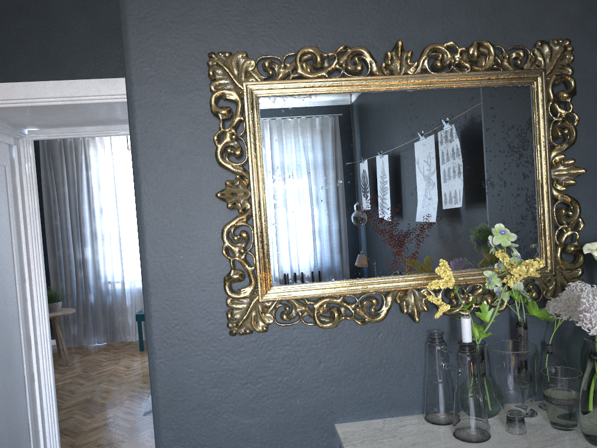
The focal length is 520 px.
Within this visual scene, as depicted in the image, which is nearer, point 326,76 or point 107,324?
point 326,76

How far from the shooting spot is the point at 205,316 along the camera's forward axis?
1.43 metres

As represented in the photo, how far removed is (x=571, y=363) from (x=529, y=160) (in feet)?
2.05

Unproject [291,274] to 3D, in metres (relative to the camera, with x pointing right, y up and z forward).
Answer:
(-0.02, -0.12, 1.43)

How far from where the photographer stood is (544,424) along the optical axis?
1385 mm

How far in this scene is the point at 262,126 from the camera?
1.41m

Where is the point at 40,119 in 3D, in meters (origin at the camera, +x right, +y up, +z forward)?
(-1.51, 0.66, 3.02)

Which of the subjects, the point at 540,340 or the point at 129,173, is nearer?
the point at 540,340

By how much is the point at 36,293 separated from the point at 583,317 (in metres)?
3.20

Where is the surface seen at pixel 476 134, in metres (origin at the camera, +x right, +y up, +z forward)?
(0.51, 0.28, 1.48)

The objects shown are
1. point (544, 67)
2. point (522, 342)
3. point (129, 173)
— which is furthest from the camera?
point (129, 173)

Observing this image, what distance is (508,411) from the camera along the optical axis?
1.33 meters

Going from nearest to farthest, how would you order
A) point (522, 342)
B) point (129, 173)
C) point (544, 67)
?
point (522, 342)
point (544, 67)
point (129, 173)

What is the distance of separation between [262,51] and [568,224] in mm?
1001

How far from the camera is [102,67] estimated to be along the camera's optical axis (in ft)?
8.12

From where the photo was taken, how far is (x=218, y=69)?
1.39 meters

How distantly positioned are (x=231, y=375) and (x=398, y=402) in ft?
1.60

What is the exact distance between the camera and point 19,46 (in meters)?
2.43

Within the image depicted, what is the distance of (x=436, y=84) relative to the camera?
1452mm

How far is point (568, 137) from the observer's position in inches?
58.8

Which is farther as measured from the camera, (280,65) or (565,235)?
(565,235)

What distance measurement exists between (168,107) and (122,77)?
4.11 ft

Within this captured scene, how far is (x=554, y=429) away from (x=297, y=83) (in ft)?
3.75
